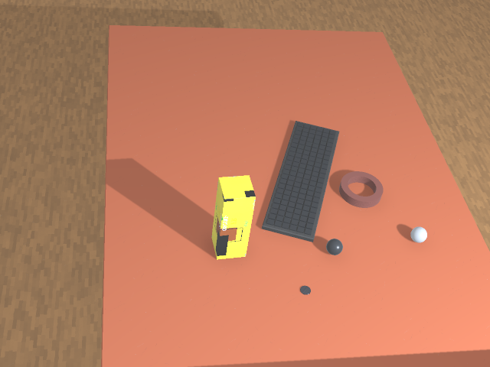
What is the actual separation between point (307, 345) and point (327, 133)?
0.70m

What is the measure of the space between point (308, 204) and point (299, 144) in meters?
0.23

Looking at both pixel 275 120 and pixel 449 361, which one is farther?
pixel 275 120

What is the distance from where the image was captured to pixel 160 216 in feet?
5.48

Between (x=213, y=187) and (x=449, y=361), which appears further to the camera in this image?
(x=213, y=187)

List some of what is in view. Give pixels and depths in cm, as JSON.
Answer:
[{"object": "box", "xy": [233, 216], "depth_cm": 149.8}]

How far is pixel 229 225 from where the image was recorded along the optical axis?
4.978 ft

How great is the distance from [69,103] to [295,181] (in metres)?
1.55

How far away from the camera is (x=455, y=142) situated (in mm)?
3105

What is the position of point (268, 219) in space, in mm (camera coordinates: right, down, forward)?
(58, 88, 1681)

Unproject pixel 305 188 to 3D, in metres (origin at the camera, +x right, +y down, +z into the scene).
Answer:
(0.158, 0.013, 1.773)

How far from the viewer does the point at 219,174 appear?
1799mm

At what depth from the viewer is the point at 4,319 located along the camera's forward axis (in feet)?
7.21

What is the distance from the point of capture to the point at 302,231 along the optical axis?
1665 mm

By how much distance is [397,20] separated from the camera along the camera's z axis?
3835 millimetres

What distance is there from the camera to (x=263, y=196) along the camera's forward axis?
1.76 metres

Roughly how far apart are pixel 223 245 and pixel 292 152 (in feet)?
1.39

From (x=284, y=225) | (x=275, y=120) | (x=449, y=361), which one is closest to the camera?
(x=449, y=361)
